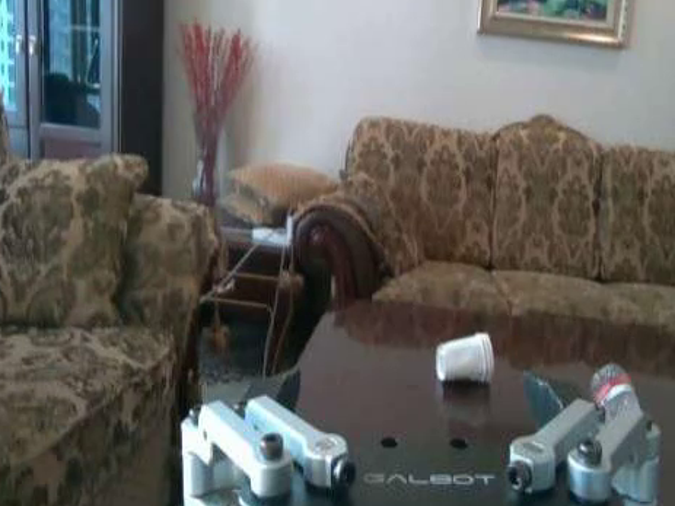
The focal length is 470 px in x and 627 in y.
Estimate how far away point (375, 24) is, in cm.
271.2
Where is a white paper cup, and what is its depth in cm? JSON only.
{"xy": [467, 357], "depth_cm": 94.9}
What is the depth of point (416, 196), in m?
2.431
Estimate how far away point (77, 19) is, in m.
2.415
